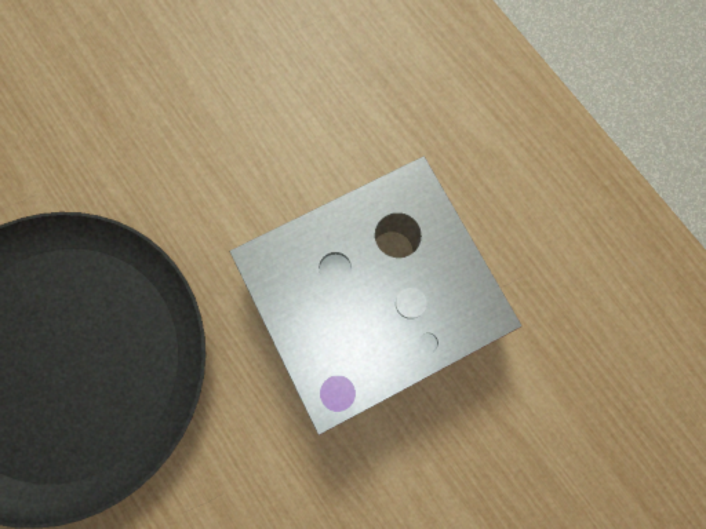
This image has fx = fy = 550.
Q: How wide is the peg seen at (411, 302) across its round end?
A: 1.7 cm
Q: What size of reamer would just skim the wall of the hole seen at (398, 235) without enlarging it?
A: 2.8 cm
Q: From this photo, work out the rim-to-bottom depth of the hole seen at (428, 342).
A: 0.5 cm
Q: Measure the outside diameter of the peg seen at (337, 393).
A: 1.9 cm
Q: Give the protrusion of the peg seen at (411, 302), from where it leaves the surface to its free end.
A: 0.6 cm
